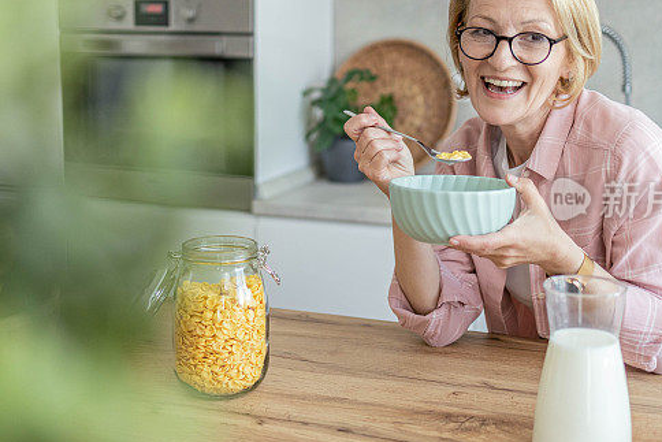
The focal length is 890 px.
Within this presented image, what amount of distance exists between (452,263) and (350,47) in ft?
5.55

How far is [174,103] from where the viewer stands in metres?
0.26

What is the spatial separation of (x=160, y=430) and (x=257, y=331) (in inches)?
29.4

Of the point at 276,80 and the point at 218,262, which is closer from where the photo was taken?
the point at 218,262

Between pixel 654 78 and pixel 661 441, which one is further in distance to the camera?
pixel 654 78

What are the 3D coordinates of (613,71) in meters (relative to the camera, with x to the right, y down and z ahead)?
(0.88, -0.47, 2.79)

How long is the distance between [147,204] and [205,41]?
228 cm

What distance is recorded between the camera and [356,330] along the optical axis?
135 cm

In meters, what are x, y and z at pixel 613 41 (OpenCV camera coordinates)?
(0.87, -0.55, 2.75)

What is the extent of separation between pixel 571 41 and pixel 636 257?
0.37 m

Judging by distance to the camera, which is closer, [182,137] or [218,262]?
[182,137]

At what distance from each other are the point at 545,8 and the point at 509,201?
0.51 metres

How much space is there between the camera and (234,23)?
2.45 m

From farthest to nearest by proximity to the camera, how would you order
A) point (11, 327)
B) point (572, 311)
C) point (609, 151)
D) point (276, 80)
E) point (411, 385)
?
point (276, 80)
point (609, 151)
point (411, 385)
point (572, 311)
point (11, 327)

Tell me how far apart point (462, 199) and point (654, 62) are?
1.98m

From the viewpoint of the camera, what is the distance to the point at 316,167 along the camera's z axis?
297cm

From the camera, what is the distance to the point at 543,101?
4.96 ft

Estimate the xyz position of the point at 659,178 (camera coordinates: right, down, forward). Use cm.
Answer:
(52, -7, 143)

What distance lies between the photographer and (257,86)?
8.08ft

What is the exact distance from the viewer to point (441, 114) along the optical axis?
2.90m

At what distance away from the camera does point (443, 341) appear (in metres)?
1.29

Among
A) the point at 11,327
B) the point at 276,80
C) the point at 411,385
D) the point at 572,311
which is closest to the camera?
the point at 11,327

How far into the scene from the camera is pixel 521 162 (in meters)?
1.65
